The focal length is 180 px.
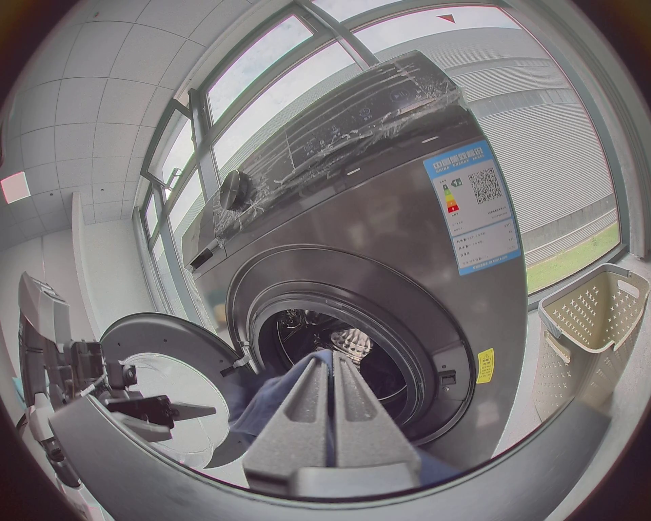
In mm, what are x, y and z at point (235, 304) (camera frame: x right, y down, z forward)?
(-178, 87, 318)

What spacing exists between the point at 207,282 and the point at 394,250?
1.250ft

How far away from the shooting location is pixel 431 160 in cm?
12.5

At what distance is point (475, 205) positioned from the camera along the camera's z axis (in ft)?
0.387

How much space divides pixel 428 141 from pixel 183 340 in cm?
49.5

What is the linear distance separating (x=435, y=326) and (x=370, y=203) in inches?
5.54

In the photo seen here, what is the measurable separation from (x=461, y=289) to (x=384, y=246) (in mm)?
85

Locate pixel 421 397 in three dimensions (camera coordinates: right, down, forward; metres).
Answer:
(0.127, 0.183, 0.181)

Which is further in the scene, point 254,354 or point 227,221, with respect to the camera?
point 254,354

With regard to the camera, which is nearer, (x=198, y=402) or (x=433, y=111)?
(x=433, y=111)

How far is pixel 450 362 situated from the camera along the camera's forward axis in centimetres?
15.7

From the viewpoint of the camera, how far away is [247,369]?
1.123 feet

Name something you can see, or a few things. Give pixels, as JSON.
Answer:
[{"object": "door", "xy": [170, 352]}]

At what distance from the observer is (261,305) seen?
28.4 centimetres

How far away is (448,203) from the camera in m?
0.128

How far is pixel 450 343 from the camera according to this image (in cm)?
15.2

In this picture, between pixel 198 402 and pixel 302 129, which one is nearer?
pixel 302 129

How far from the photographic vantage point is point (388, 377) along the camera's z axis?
345 millimetres
